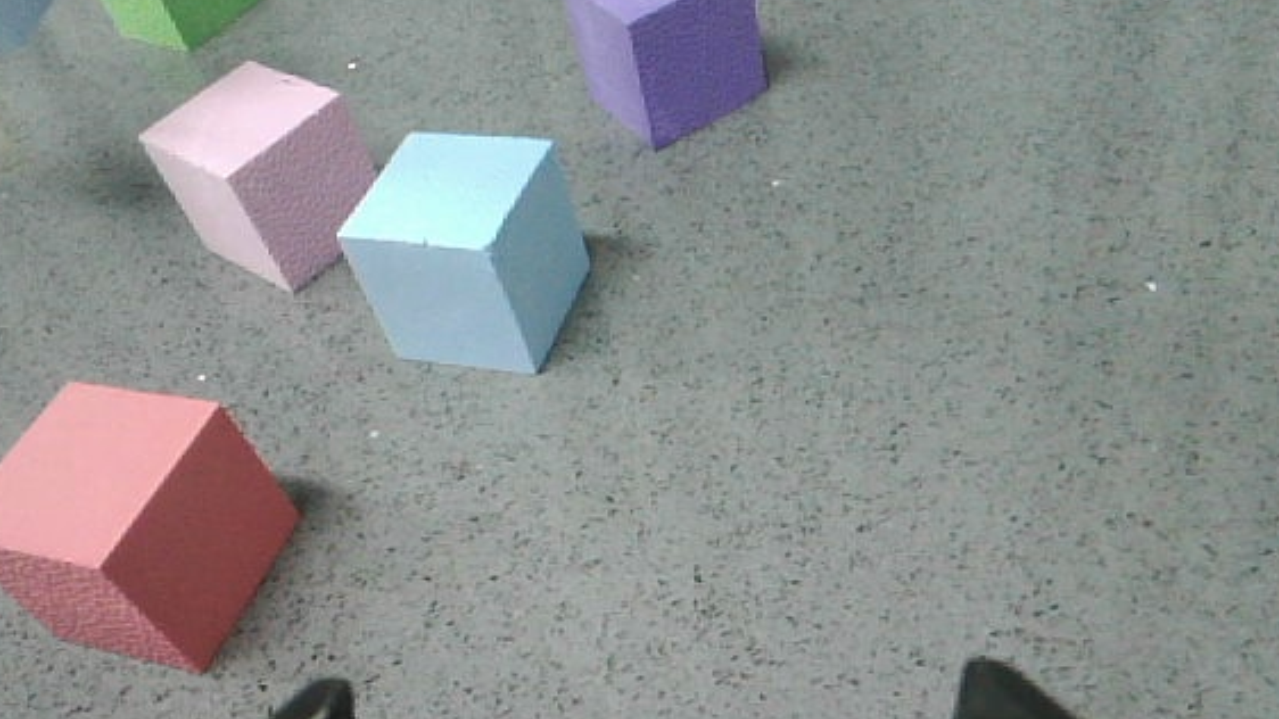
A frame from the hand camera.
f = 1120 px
### Suppose a toss meant for the light purple cube at (661, 7) hit the blue block at (463, 240) instead. Did it go wide to the left or right of the target, as seen by the camera?
a. right
b. left
b

### Seen from the camera, which direction should I sweep my arm to get from the blue block at (463, 240) over to the light purple cube at (661, 7): left or right?
a. right
b. left
a

